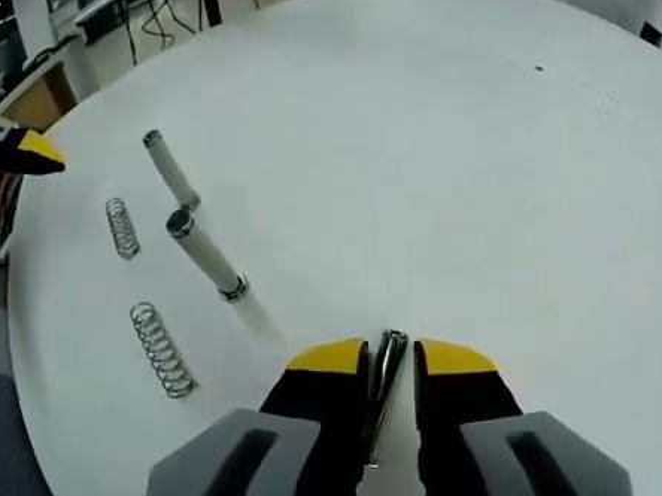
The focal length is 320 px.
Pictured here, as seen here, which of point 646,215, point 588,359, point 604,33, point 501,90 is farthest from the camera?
point 604,33

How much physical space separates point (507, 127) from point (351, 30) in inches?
10.20

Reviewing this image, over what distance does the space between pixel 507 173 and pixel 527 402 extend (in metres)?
0.140

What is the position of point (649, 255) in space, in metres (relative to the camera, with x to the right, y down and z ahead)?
(0.196, 0.015, 0.123)

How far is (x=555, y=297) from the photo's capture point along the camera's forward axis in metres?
0.128

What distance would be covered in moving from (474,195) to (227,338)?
0.511 ft

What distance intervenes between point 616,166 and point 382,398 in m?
0.237

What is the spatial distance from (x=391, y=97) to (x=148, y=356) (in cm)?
25.3

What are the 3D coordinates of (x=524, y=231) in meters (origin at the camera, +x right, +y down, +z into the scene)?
(0.106, -0.007, 0.151)

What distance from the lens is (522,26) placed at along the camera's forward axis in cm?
33.6

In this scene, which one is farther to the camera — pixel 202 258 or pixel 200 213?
pixel 200 213

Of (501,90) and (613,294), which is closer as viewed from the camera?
(613,294)

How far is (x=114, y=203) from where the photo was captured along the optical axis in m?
0.194

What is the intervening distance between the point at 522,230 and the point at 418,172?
2.88 inches

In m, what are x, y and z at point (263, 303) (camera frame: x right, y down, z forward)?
(-0.034, 0.027, 0.152)

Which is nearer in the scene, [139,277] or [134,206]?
[139,277]

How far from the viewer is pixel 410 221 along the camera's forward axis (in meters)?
0.166

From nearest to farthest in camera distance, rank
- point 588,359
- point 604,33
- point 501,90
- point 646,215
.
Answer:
point 588,359 < point 646,215 < point 501,90 < point 604,33

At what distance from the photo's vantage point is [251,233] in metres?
0.177

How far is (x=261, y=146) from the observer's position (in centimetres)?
21.9

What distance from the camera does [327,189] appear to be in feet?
0.612

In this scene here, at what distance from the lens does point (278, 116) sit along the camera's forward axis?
238 mm

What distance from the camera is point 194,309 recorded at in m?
0.155
